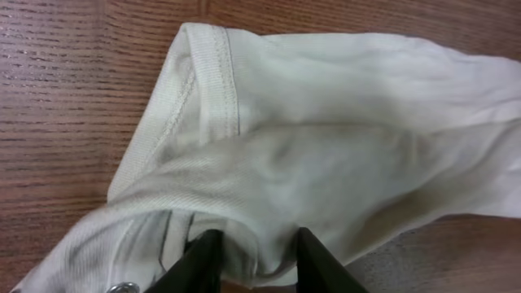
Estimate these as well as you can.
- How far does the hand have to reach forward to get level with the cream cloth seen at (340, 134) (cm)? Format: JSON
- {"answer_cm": 4}
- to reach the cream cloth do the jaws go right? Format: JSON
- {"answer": true}
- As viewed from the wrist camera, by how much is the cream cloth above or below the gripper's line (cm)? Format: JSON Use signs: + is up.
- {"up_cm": 2}
